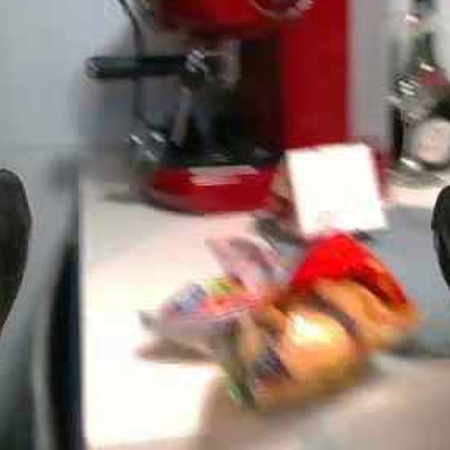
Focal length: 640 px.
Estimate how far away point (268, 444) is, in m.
0.273
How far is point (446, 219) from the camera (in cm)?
9.6
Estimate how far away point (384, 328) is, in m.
0.276
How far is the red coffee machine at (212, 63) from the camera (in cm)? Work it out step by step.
Real size ≈ 30.9 cm
Edge pixels: (88, 62), (387, 65)
Size in pixels = √((387 − 88)² + (65 − 62)²) = 299 px
Depth = focal length × real size / size in pixels = 640 × 30.9 / 299 = 66.1 cm
